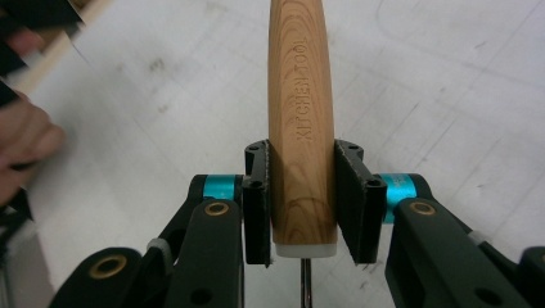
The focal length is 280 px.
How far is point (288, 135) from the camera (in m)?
0.095
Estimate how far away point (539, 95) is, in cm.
12.7
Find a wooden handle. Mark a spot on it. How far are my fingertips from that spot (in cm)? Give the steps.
Where the fingertips would meet: pixel (294, 169), depth ≈ 11.2 cm
Wooden handle: pixel (300, 76), depth ≈ 9.9 cm
Ahead = object depth − fingertip depth = 9.9 − 11.2 = -1.3 cm
Right of the fingertips ≈ 0.1 cm
Down from the fingertips ≈ -3.4 cm
Total distance = √(ahead² + right² + down²) = √((-1.3)² + 0.1² + (-3.4)²) = 3.6 cm
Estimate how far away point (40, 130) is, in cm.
21.7
